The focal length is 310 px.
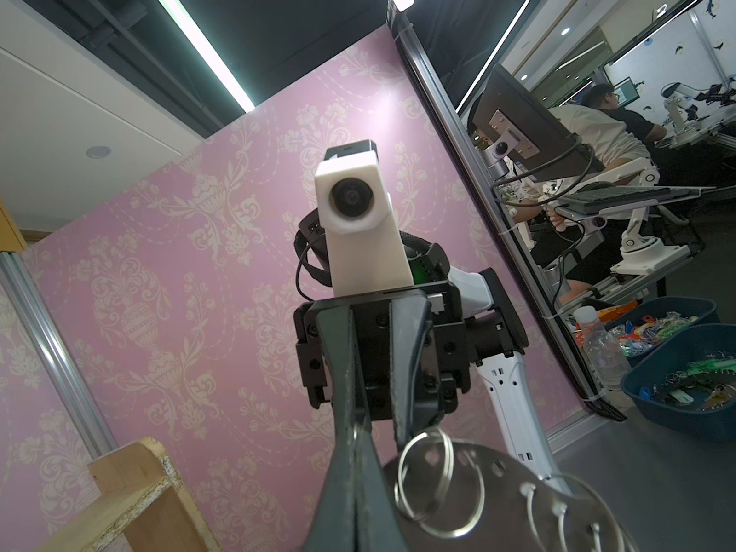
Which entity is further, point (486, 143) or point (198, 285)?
point (486, 143)

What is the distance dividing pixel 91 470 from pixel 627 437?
0.933 metres

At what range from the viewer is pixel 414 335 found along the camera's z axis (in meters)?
0.144

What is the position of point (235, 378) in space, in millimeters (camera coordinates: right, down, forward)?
(-307, 220, 705)

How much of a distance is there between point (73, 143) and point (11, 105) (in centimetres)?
37.1

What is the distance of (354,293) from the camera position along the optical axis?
19.6cm

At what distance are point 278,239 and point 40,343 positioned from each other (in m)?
0.560

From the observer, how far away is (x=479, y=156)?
0.668 metres

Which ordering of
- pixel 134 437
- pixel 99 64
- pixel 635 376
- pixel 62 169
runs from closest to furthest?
pixel 635 376 → pixel 134 437 → pixel 99 64 → pixel 62 169

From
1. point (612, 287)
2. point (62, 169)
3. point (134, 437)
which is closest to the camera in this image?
point (134, 437)

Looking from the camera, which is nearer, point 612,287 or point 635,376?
point 635,376

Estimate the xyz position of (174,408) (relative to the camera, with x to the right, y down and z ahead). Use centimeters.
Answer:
(-44.8, 28.6, 70.2)

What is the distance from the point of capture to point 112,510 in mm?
375

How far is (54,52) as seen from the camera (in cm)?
144.0

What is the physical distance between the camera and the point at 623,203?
563 mm

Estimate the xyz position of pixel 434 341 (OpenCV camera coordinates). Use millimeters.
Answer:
(36, 33, 172)

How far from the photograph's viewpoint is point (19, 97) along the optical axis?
4.848 ft

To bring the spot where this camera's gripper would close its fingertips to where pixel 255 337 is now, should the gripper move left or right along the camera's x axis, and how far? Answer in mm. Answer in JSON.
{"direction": "left", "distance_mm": 256}

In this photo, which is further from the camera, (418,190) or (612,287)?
(612,287)

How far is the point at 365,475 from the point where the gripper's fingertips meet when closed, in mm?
21

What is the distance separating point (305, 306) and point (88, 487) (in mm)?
812

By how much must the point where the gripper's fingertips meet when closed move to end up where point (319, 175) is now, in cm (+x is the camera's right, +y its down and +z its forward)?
(-1.8, -9.2, 4.6)

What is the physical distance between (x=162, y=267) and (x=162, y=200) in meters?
0.143

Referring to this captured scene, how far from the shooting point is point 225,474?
0.710m

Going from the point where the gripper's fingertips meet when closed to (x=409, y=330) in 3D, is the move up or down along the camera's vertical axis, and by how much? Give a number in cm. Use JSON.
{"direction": "up", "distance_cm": 2.6}

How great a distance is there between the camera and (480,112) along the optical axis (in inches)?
27.62

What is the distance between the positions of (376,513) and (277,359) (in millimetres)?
689
